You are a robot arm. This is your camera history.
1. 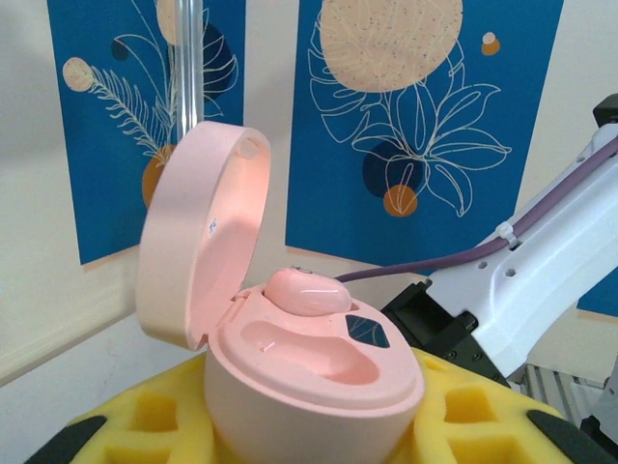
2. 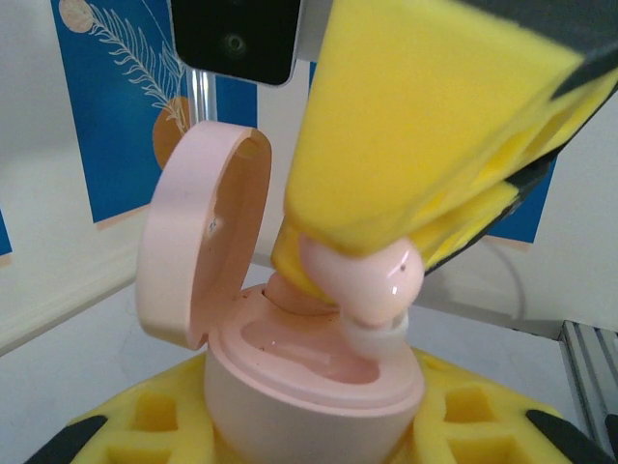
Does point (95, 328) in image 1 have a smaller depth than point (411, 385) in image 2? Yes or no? no
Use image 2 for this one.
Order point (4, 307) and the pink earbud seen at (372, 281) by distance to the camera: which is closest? pink earbud seen at (372, 281)
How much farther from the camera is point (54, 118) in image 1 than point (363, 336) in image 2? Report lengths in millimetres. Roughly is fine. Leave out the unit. 505
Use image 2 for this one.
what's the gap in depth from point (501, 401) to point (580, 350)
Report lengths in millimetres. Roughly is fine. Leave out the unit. 499
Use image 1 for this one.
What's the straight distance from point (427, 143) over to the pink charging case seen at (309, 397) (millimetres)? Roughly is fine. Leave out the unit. 661
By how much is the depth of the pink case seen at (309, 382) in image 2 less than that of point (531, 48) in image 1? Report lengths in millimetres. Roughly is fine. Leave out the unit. 515
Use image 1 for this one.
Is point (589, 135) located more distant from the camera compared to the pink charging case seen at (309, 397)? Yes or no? yes
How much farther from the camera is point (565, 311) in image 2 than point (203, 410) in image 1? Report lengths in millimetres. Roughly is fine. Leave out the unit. 567
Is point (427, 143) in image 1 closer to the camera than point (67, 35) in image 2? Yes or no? no
